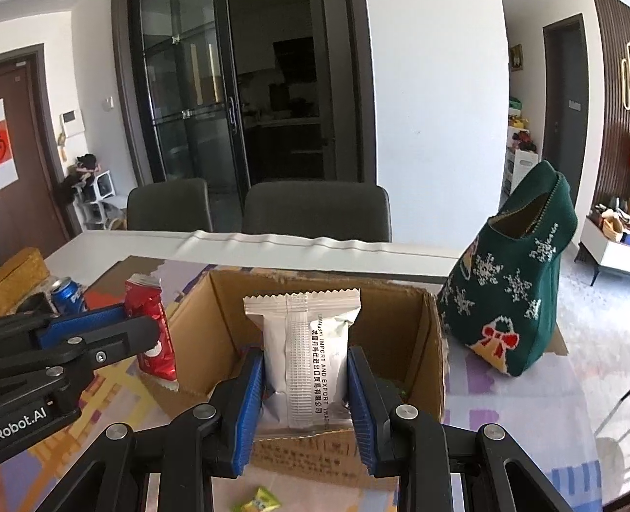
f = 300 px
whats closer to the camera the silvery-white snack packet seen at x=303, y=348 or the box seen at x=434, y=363 The silvery-white snack packet.
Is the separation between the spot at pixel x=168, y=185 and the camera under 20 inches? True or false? False.
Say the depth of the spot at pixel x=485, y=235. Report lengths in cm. 29.8 centimeters.
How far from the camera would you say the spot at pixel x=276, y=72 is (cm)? 308.0 centimeters.
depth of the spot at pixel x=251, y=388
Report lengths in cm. 8.6 centimeters.
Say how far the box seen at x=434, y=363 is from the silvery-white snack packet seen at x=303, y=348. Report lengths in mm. 145 millimeters.
